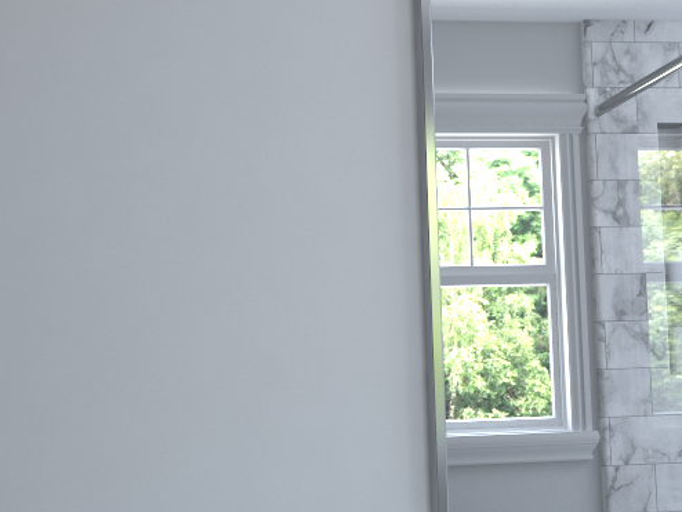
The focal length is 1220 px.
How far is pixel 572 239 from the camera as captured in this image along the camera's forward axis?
1.79 m

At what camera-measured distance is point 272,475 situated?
1.72m

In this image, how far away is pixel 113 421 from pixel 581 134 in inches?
31.2

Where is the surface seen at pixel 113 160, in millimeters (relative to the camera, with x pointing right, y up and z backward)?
(-320, 134, -1726)

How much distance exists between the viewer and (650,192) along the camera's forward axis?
5.96 ft

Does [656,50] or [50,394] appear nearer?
[50,394]

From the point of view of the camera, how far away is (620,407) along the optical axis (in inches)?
70.0

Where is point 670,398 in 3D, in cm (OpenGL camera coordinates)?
(48, -21, -179)

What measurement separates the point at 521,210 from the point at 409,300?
0.21 metres

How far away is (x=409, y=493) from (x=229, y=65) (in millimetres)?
665

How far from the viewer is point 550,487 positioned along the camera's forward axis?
68.9 inches

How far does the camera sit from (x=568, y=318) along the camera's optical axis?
1777 mm

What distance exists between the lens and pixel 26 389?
168 cm

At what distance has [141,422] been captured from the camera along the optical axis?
5.57ft

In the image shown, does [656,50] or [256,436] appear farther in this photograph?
[656,50]

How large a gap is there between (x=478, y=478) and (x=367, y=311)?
0.28 meters

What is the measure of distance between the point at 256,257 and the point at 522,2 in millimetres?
547

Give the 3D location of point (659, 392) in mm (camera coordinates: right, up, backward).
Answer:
(466, -200, -1788)

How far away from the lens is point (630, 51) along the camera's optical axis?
6.01ft

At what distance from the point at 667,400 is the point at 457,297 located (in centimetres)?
35
